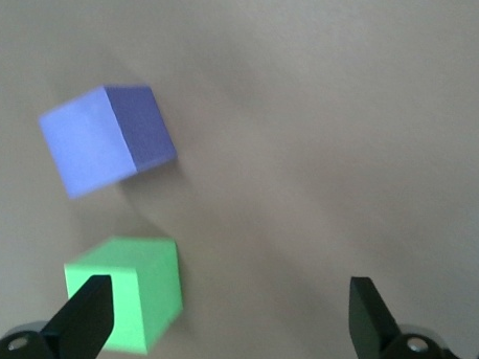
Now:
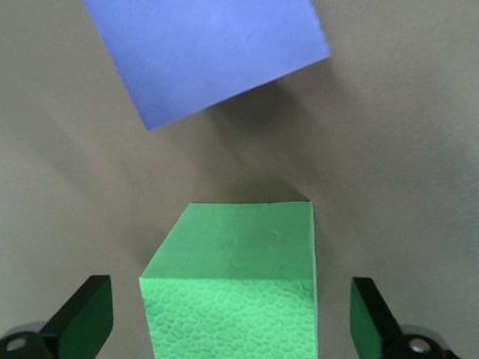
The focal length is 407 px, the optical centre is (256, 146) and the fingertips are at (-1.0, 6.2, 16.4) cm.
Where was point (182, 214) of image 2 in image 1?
[105, 240]
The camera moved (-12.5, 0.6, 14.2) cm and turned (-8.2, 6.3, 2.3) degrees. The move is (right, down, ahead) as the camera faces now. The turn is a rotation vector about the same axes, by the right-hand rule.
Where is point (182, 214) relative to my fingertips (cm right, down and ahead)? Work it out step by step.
In image 1: (105, 240)
Lens distortion: small
With the camera's turn undone = (105, 240) rotated by (8.2, -6.3, -2.3) degrees = (59, 190)
Disparity in x = 59 - 182 = -123 px
Pixels from centre = 59 - 256 = -197 px
Depth = (focal length · move right - pixels from centre · move ahead) / disparity = (407 · (-12.5) - (-197) · 14.2) / (-123) = (-5087.5 - (-2797.4)) / (-123) = -2290.1 / (-123) = 18.6 cm
Right of the camera = (x - centre x) · depth / focal length = (182 - 256) · 18.6 / 407 = -3.4 cm
Down from the camera = (y - centre y) · depth / focal length = (214 - 146) · 18.6 / 407 = 3.1 cm
Offset = (right, down, depth) - fingertips = (-3.4, 3.1, 18.6) - (-1.0, 6.2, 16.4) = (-2.4, -3.1, 2.2) cm
Between the fingers? no
